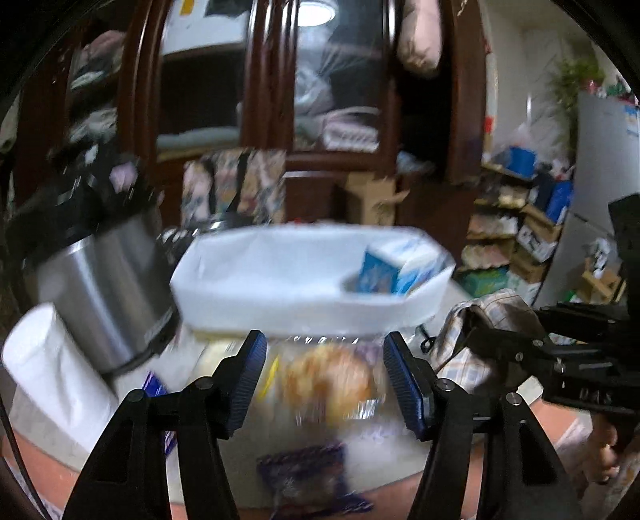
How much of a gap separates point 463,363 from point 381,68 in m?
0.788

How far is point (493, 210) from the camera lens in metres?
1.095

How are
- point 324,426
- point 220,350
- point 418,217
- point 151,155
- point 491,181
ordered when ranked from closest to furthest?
point 324,426 < point 220,350 < point 151,155 < point 418,217 < point 491,181

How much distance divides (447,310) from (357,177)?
0.474m

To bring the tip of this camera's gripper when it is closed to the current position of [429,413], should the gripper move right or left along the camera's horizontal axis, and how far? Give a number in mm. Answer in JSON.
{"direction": "right", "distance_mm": 34}

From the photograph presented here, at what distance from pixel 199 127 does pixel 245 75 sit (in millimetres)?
193

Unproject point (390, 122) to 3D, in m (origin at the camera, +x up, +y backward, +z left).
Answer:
(0.445, -0.616, -0.196)

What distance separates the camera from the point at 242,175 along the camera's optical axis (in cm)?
49.6

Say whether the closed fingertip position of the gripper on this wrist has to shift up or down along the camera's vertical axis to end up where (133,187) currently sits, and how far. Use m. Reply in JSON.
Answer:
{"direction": "up", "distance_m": 0.116}

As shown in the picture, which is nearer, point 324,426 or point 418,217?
point 324,426

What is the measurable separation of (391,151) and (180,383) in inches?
29.89

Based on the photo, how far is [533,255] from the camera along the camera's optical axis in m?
1.053

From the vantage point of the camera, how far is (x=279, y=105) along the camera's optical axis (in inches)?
21.08

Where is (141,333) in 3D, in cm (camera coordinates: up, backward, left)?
(-6.9, -21.9, 20.8)

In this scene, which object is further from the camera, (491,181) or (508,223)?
(508,223)

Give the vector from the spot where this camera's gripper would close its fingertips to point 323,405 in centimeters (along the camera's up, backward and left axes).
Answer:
(-8.3, -6.6, 0.1)

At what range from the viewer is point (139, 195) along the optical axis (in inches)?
7.46

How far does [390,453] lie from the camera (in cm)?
17.6

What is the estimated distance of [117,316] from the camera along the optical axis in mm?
188

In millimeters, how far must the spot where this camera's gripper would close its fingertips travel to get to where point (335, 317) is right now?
105

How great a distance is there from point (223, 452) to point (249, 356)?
0.162 m

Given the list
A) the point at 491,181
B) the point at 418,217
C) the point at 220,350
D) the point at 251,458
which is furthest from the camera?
the point at 491,181

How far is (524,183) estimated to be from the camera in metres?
1.017

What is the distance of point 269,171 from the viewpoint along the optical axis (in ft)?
1.639

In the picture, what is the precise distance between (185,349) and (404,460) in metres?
0.285

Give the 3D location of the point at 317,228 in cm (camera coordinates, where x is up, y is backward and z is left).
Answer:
(6.3, -34.9, 0.9)
